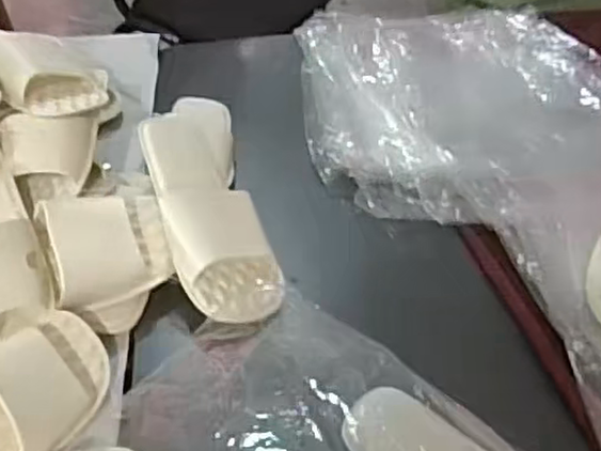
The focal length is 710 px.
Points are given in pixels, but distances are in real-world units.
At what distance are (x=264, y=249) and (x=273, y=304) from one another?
6.7 centimetres

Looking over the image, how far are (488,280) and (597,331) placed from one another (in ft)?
0.371

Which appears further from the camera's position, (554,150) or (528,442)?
(554,150)

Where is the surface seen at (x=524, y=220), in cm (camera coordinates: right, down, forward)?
(23.2, -0.5, 79.0)

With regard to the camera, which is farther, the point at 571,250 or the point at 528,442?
the point at 571,250

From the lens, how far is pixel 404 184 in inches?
33.48

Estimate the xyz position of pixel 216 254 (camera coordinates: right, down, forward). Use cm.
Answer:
(-8.8, 3.0, 71.7)

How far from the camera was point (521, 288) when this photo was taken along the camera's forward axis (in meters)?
0.736

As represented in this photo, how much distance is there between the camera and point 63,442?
57.7 centimetres

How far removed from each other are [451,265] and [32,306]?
1.424 ft

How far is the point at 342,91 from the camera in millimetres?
982

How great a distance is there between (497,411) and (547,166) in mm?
352

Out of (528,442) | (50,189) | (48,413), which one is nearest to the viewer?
(48,413)

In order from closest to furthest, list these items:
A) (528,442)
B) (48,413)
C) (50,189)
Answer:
(48,413), (528,442), (50,189)

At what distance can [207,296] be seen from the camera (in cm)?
68.6

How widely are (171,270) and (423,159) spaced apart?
339 millimetres

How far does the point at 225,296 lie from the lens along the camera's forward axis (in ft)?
2.269

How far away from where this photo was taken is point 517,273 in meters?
0.749

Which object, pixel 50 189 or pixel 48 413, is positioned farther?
pixel 50 189

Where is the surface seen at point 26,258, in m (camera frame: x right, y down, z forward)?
(-0.271, 0.032, 0.671)

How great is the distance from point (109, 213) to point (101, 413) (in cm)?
19.0

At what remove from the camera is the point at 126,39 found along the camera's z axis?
3.739 ft

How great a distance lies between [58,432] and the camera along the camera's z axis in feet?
1.895
